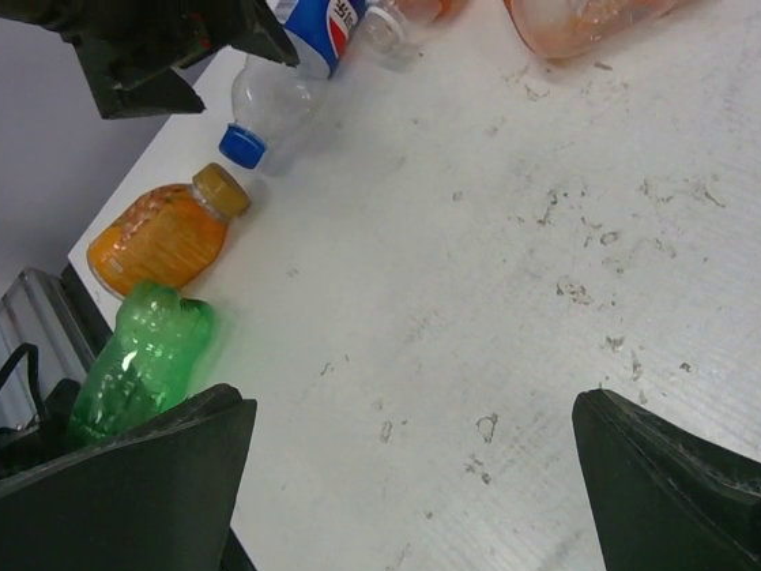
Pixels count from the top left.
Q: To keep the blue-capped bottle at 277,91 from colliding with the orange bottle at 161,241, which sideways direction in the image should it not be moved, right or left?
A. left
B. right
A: A.
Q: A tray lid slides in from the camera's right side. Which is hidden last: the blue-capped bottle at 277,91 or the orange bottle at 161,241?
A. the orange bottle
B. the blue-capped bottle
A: A.
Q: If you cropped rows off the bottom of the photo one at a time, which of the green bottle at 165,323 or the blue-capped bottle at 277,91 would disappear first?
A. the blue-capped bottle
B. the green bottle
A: B.
